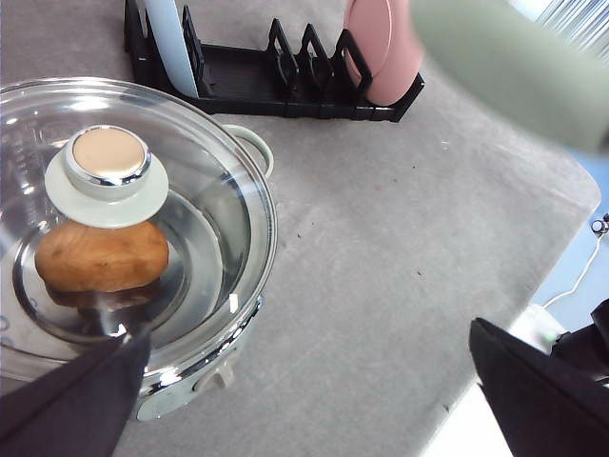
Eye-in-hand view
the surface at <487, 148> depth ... 775 millimetres
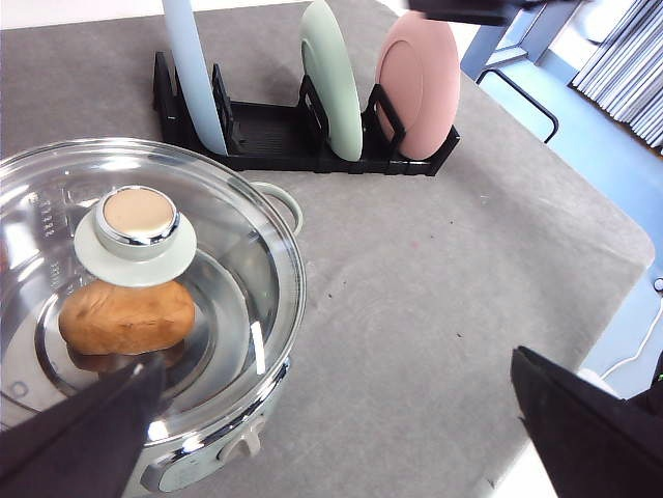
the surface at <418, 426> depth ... 478 millimetres
